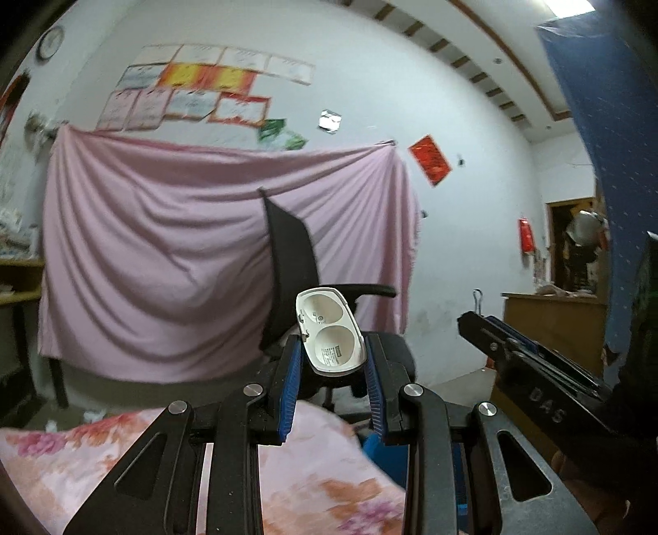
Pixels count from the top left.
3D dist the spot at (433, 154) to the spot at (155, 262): 180.1 cm.
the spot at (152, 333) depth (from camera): 79.6 cm.
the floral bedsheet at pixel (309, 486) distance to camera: 18.8 cm.
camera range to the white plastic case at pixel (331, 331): 12.4 cm.
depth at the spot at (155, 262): 81.7 cm.
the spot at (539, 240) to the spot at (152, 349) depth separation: 172.3 cm.
